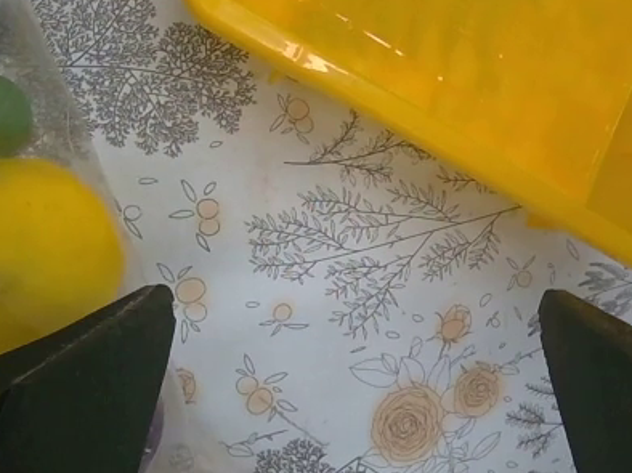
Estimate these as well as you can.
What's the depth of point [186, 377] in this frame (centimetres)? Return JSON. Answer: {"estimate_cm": 28.4}
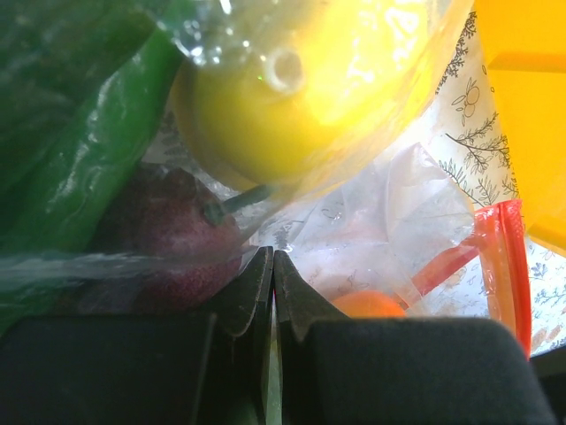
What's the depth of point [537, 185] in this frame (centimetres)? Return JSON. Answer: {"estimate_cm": 22.1}
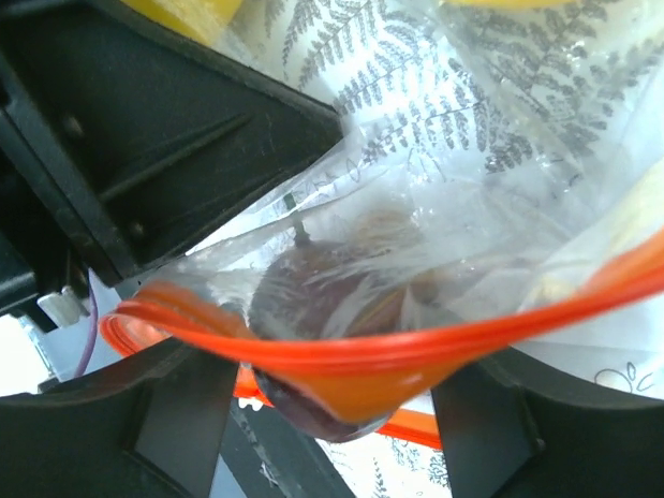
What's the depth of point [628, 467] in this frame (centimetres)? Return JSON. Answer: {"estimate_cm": 4.9}
